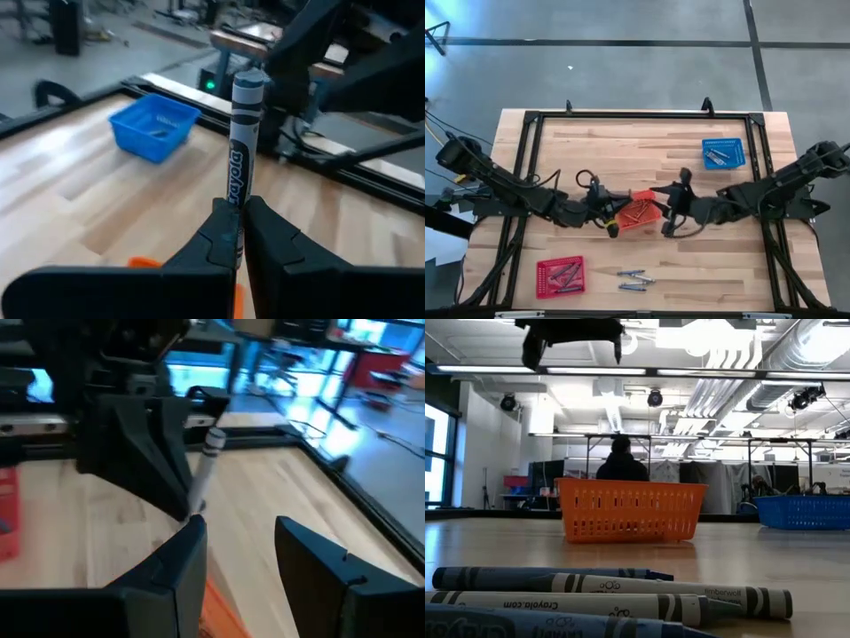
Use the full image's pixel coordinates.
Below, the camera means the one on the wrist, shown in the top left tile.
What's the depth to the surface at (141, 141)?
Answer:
about 18.8 in
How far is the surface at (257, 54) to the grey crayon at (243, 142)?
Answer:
about 61.4 in
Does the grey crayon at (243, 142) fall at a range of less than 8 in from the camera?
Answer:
yes
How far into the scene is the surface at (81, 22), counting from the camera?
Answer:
about 122.9 in
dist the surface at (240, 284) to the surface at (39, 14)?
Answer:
about 166.6 in
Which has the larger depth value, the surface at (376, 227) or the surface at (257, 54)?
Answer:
the surface at (257, 54)
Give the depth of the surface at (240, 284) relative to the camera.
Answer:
about 13.4 in
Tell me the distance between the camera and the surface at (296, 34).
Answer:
about 5.3 in
